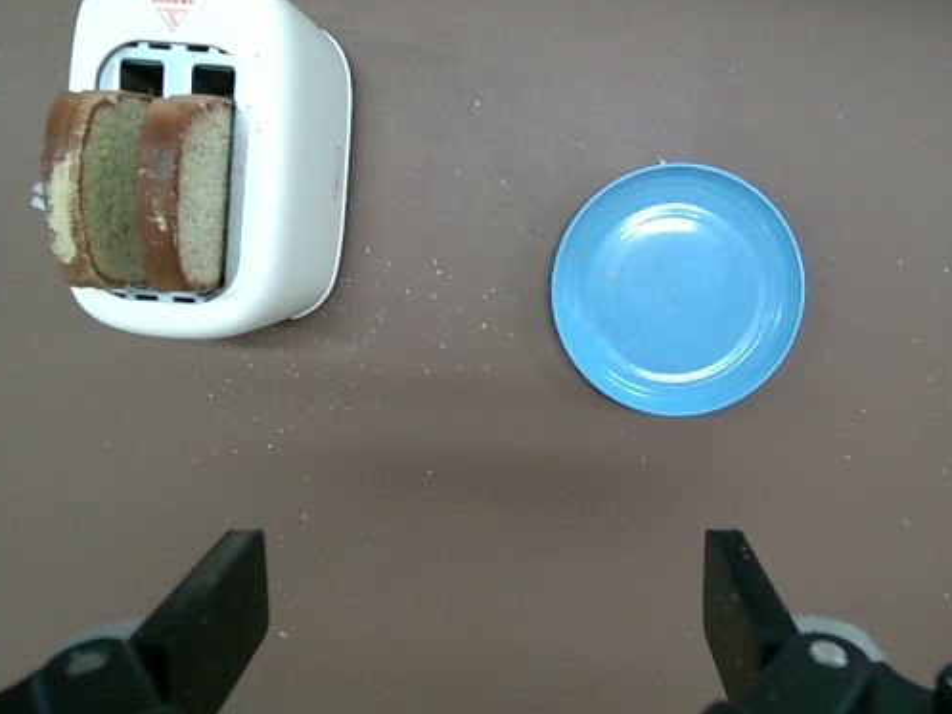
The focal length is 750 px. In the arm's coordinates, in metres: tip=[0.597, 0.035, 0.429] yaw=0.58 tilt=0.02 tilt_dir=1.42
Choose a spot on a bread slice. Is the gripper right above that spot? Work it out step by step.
Bread slice: pixel (186, 136)
Going straight down, the gripper lands at: (516, 302)
Gap right in the picture ≈ -0.156 m
Gap up in the picture ≈ 0.114 m
Picture right, in the arm's axes = (cos(yaw), sin(yaw)) = (cos(0.58), sin(0.58)) = (0.836, 0.548)
Picture up, in the arm's axes = (-sin(yaw), cos(yaw)) = (-0.548, 0.836)
Move = gap right * picture right + gap up * picture up = -0.156 * (0.836, 0.548) + 0.114 * (-0.548, 0.836) = (-0.193, 0.010) m
New position = tip + move = (0.597, 0.035) + (-0.193, 0.010) = (0.404, 0.045) m
Length of the move = sqrt((-0.193)^2 + 0.010^2) = 0.193 m
Lined up (within 0.02 m)? 0.193 >= 0.02, so no
